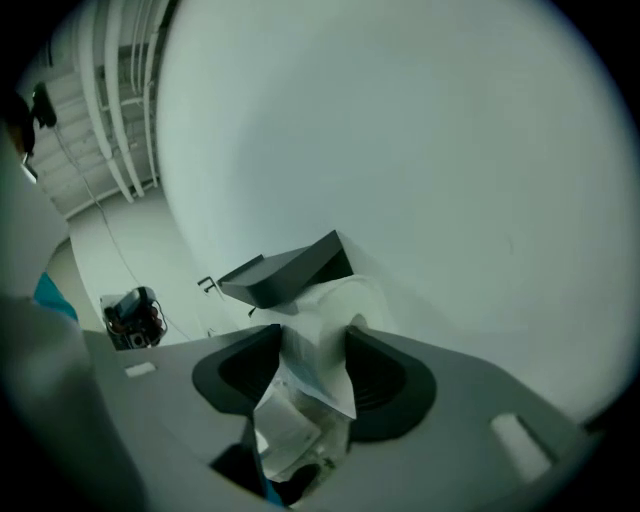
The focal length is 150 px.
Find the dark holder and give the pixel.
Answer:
[290,268]

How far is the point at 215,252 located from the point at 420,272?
621 mm

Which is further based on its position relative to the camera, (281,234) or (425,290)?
(281,234)

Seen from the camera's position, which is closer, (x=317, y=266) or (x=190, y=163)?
(x=317, y=266)

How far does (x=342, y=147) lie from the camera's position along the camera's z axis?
11.0 centimetres

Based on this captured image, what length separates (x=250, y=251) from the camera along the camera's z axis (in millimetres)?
299

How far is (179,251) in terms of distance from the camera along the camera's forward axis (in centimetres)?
152.1

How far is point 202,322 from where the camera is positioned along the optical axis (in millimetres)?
1179

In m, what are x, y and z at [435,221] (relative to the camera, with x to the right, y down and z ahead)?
(0.088, -0.024, 0.096)

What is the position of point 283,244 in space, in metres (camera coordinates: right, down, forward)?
(-0.052, -0.013, 0.218)

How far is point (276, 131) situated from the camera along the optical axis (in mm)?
136

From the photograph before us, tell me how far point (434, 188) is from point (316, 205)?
107mm

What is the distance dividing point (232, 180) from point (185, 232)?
1.200 meters

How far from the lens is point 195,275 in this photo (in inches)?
62.54

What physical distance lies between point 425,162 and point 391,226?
5.6cm

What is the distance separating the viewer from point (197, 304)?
1.531 m

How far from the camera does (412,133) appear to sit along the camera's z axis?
0.254ft

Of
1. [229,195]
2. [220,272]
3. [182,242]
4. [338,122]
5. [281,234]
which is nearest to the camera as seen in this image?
[338,122]
